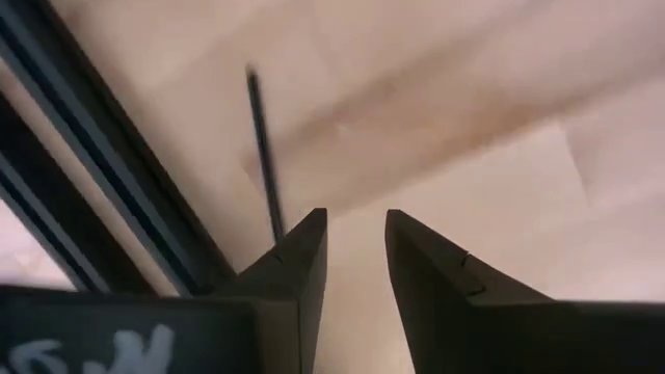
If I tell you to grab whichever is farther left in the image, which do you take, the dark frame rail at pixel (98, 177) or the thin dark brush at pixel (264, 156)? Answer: the dark frame rail
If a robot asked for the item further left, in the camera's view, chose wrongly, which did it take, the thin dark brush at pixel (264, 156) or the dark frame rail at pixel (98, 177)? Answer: the thin dark brush
